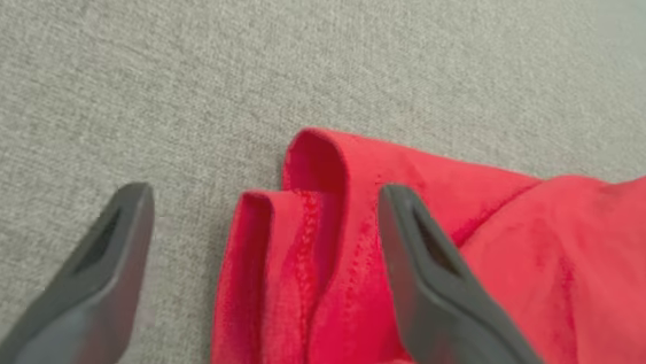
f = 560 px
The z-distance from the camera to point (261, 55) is 16cm.
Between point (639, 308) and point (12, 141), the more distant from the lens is point (639, 308).
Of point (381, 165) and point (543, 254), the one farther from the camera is point (543, 254).
